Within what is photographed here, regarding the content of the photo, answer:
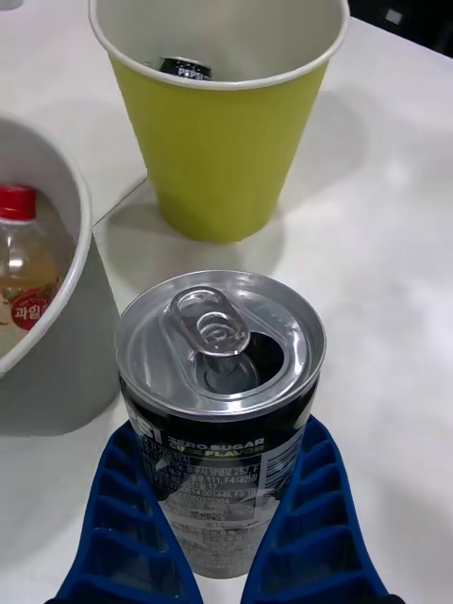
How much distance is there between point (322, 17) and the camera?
327 mm

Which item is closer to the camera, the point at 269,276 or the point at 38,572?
the point at 38,572

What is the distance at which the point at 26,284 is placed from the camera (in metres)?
0.29

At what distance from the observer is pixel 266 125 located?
0.29 meters

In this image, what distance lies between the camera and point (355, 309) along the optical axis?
1.422 ft

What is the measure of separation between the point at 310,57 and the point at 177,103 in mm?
167

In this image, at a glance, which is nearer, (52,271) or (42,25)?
(52,271)

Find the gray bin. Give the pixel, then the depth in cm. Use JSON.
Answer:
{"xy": [57, 350], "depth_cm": 20.3}

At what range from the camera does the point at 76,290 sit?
20.1 centimetres

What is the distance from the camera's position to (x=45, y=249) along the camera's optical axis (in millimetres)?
295

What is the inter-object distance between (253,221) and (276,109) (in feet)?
0.54

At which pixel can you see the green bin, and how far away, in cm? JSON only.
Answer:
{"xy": [222, 142], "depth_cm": 30.2}

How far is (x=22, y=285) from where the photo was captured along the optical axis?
289 mm

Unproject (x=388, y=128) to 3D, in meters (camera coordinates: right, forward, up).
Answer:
(0.249, 0.562, 0.268)

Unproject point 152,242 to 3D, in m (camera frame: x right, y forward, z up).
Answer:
(-0.091, 0.462, 0.077)

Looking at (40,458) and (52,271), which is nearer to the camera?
(52,271)

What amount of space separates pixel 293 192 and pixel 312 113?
0.16m

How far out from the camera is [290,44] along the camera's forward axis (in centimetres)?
37.1

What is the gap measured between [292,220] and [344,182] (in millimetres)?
104
